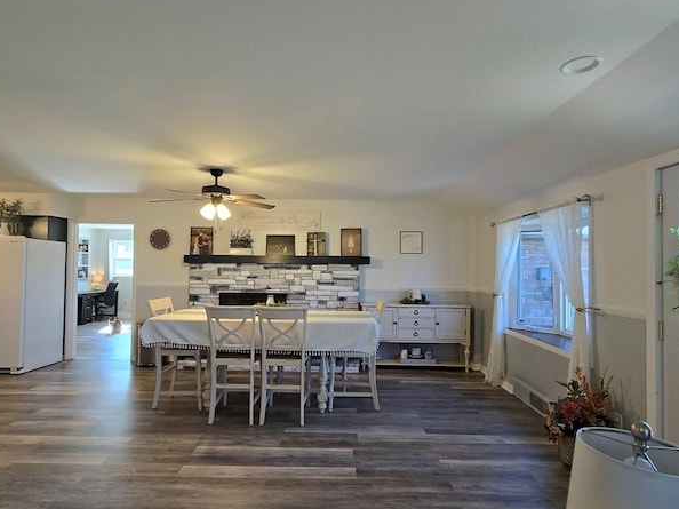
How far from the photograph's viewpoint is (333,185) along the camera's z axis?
4679 mm

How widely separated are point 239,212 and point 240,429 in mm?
3134

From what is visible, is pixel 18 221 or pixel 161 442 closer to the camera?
pixel 161 442

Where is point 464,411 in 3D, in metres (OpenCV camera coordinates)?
(1.13, 1.41, 3.74)

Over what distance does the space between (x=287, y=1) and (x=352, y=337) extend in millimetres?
2673

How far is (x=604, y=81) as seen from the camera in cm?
202

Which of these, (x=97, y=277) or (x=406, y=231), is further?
(x=97, y=277)

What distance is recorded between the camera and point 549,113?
2.47 m

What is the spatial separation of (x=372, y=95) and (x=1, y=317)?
16.6 feet

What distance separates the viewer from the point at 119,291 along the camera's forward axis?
34.1 ft

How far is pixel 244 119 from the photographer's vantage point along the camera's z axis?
2.64 metres

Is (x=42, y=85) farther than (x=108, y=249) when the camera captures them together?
No

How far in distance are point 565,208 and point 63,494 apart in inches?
154

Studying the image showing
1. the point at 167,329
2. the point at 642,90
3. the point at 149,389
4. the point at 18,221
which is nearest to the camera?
the point at 642,90

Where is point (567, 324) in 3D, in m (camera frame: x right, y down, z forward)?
(2.24, 0.69, 4.08)

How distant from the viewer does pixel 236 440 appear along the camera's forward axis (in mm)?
3061

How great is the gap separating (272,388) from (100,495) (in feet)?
4.72

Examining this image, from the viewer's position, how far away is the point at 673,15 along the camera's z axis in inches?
58.2

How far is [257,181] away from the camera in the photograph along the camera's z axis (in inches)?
172

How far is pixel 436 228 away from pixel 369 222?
0.91m

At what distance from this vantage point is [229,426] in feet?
11.0

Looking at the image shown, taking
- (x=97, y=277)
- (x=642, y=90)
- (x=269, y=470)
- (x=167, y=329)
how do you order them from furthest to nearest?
(x=97, y=277) > (x=167, y=329) > (x=269, y=470) > (x=642, y=90)

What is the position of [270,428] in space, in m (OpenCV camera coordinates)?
(-0.55, 1.39, 3.31)
